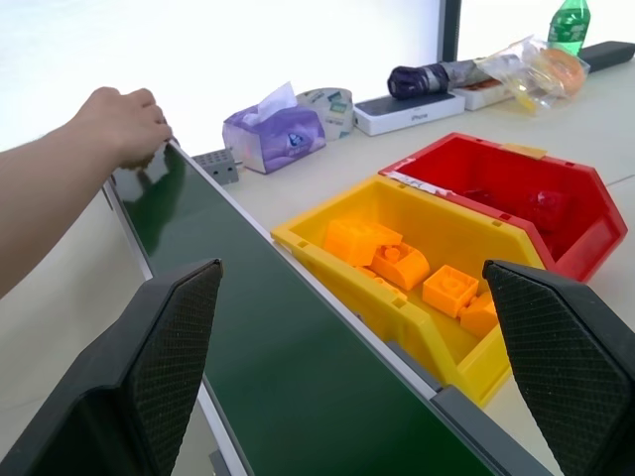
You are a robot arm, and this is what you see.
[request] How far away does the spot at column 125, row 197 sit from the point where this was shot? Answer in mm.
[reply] Depth: 390 mm.
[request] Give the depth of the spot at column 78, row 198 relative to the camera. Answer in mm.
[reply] Maybe 302 mm.
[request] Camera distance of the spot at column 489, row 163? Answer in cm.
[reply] 38.4 cm from the camera.
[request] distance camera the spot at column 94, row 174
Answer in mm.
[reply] Approximately 321 mm.
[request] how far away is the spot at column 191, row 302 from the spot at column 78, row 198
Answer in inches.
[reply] Approximately 10.8 in.
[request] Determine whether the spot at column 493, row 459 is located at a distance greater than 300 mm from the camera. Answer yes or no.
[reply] No.
